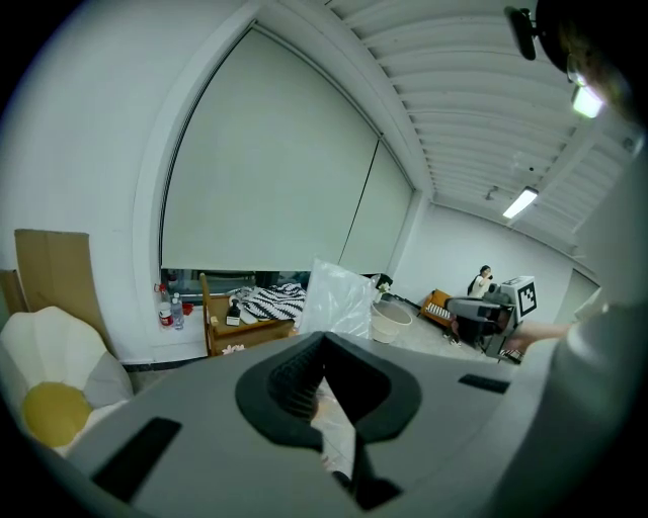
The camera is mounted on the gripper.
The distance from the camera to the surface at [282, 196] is 1.13 metres.
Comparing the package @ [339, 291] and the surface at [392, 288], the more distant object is the surface at [392, 288].
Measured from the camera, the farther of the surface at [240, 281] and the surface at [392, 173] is the surface at [392, 173].
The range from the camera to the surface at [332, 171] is 1.35 metres.
